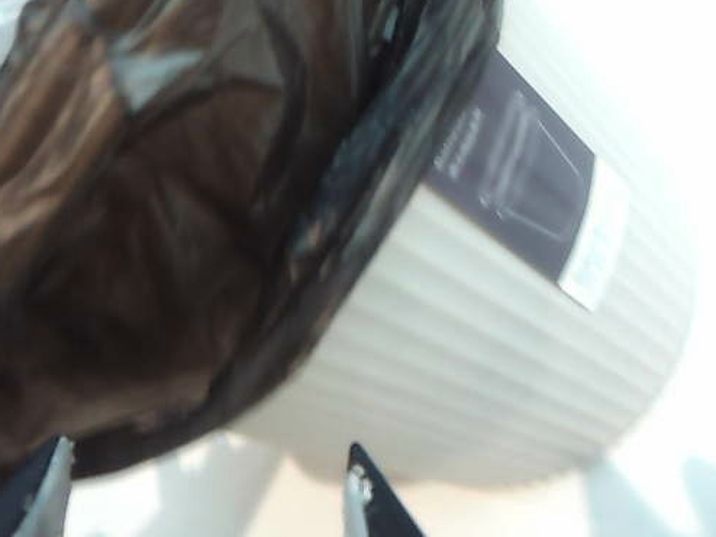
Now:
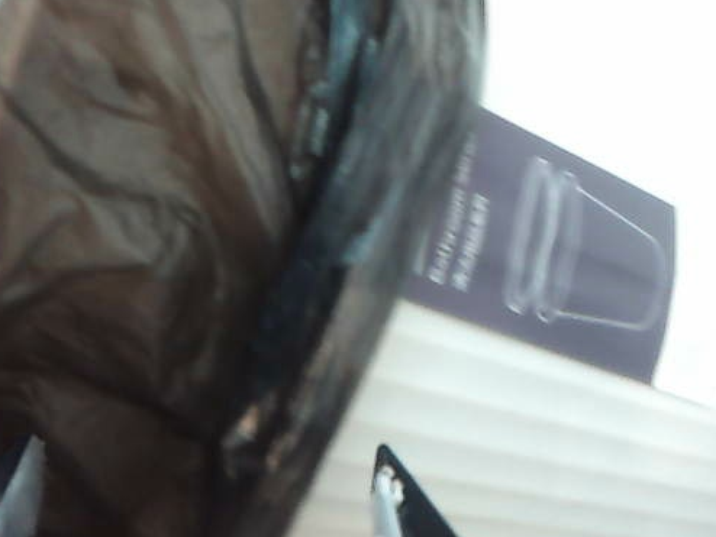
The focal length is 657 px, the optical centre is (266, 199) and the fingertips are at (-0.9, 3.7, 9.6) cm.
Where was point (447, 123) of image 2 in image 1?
[481, 40]
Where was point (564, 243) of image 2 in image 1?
[524, 161]
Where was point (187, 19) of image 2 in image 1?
out of view
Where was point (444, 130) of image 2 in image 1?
[479, 45]
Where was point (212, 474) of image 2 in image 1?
[271, 279]
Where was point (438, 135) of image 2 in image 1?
[475, 46]
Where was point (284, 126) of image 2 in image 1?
[368, 13]
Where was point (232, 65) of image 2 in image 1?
out of view
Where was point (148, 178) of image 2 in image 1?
[288, 24]
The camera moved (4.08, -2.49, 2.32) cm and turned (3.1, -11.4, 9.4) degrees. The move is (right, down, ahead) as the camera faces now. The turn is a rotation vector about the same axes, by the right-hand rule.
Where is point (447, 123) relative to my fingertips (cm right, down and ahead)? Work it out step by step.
Match in image 1: (481, 40)
Lens distortion: small
With the camera's turn undone = (481, 40) rotated by (-3.1, 11.4, -9.4) degrees = (604, 19)
Shift in x = 604 − 447 = 157 px
Pixels from centre = 604 − 266 = 338 px
Depth = (focal length × move right − pixels from centre × move ahead) / shift = (657 × 4.08 − 338 × 2.32) / 157 = (2680.56 − 784.16) / 157 = 1896.4 / 157 = 12.1 cm
Right of the camera = (x − centre x) × depth / focal length = (447 − 266) × 12.1 / 657 = 3.3 cm
Down from the camera = (y − centre y) × depth / focal length = (123 − 199) × 12.1 / 657 = -1.4 cm
Offset = (right, down, depth) − fingertips = (3.3, -1.4, 12.1) − (-0.9, 3.7, 9.6) = (4.2, -5.1, 2.5) cm
Would the fingertips close on that exact spot? no
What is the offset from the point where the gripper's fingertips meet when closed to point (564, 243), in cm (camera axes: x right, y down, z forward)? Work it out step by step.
Match in image 1: (524, 161)
Lens distortion: small
With the camera's turn undone = (524, 161) rotated by (-3.1, 11.4, -9.4) degrees = (680, 137)
Shift in x = 680 − 564 = 116 px
Pixels from centre = 680 − 266 = 414 px
Depth = (focal length × move right − pixels from centre × move ahead) / shift = (657 × 4.08 − 414 × 2.32) / 116 = (2680.56 − 960.48) / 116 = 1720.08 / 116 = 14.8 cm
Right of the camera = (x − centre x) × depth / focal length = (564 − 266) × 14.8 / 657 = 6.7 cm
Down from the camera = (y − centre y) × depth / focal length = (243 − 199) × 14.8 / 657 = 1.0 cm
Offset = (right, down, depth) − fingertips = (6.7, 1.0, 14.8) − (-0.9, 3.7, 9.6) = (7.6, -2.7, 5.2) cm
Would the fingertips close on that exact spot? no
